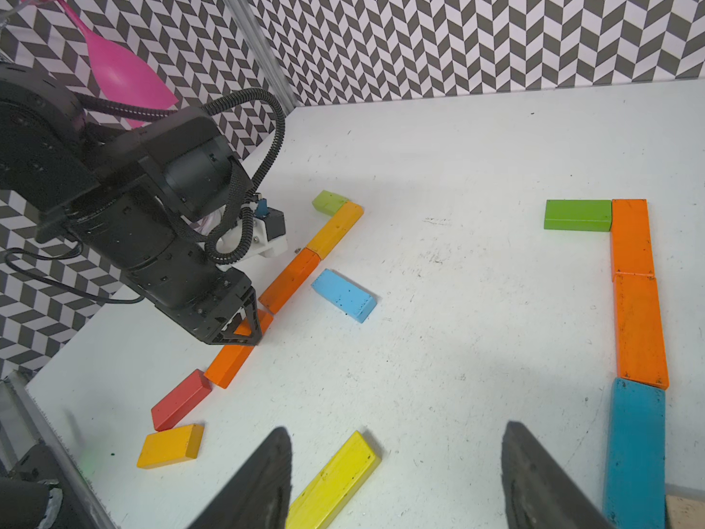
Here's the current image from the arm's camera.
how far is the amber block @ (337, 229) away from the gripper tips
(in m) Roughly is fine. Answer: 0.36 metres
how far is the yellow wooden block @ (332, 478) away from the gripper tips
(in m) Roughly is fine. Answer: 0.20 metres
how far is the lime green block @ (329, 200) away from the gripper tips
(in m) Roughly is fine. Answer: 0.42 metres
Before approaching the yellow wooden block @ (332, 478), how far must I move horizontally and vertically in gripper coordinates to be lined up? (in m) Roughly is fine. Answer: left by 0.04 metres, down by 0.17 metres
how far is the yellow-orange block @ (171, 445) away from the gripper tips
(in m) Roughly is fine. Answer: 0.33 metres
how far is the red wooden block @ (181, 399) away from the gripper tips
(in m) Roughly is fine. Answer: 0.34 metres
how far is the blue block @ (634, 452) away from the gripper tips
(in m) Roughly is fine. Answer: 0.21 metres
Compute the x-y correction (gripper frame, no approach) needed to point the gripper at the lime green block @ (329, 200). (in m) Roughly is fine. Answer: left by 0.07 metres, down by 0.06 metres
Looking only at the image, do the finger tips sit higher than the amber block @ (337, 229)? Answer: no
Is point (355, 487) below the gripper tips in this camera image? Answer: yes
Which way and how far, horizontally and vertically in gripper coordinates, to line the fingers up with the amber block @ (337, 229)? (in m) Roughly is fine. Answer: left by 0.06 metres, down by 0.08 metres
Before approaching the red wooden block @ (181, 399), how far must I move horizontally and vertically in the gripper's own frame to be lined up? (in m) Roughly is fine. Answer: left by 0.22 metres, down by 0.20 metres
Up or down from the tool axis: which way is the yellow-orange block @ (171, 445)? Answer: down
